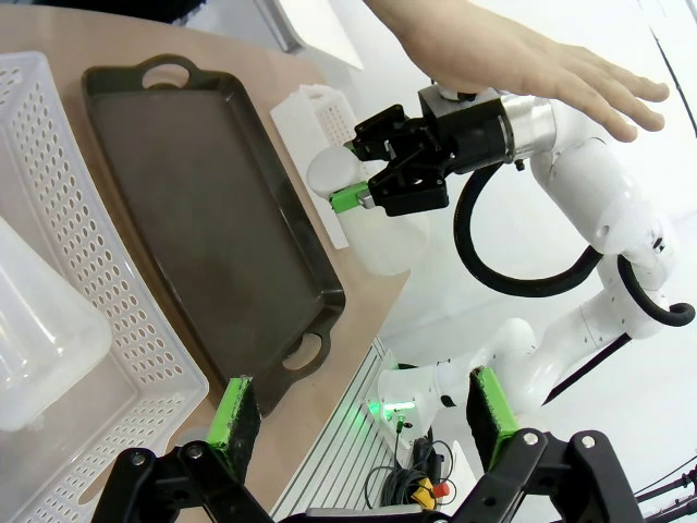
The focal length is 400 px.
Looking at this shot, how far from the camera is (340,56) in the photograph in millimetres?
1181

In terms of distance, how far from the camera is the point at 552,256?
1.51 meters

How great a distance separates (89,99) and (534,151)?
0.43m

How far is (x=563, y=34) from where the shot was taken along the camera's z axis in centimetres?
114.6

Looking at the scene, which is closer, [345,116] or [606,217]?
[606,217]

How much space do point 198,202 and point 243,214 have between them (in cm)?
7.5

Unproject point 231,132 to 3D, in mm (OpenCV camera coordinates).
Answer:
(-164, -186, 515)

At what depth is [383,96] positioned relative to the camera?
1.50m

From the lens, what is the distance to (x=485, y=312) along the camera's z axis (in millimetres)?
1695

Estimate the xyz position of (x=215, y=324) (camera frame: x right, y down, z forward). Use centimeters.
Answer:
(-13.6, 6.0, 38.5)

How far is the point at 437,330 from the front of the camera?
1799 millimetres

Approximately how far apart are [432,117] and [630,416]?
1.80 m

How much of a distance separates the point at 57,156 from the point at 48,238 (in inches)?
2.76

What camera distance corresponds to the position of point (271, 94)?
66.7 centimetres

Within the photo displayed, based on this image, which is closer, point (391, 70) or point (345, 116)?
point (345, 116)

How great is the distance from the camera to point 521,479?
3.07 inches

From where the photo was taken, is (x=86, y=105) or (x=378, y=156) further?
(x=378, y=156)
